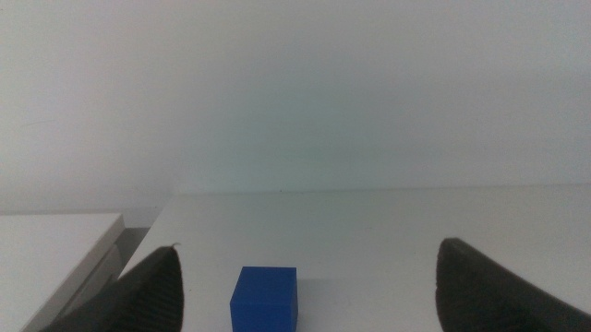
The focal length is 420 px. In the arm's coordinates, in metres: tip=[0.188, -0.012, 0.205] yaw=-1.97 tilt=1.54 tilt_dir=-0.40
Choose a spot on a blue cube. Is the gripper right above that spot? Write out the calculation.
Blue cube: pixel (265, 297)
Where the gripper would land: below the image
Error right in the image ≈ -0.026 m
Error up in the image ≈ 0.172 m
Image right, in the arm's axes = (cos(yaw), sin(yaw)) = (cos(-1.97), sin(-1.97)) = (-0.389, -0.921)
Image up, in the arm's axes = (-sin(yaw), cos(yaw)) = (0.921, -0.389)
Move = error right * image right + error up * image up = -0.026 * (-0.389, -0.921) + 0.172 * (0.921, -0.389) = (0.169, -0.043) m
Goal = tip + move = (0.188, -0.012) + (0.169, -0.043) = (0.357, -0.055) m
Distance to move = sqrt(0.169^2 + (-0.043)^2) = 0.174 m
Lined up (within 0.02 m)? 0.174 >= 0.02, so no
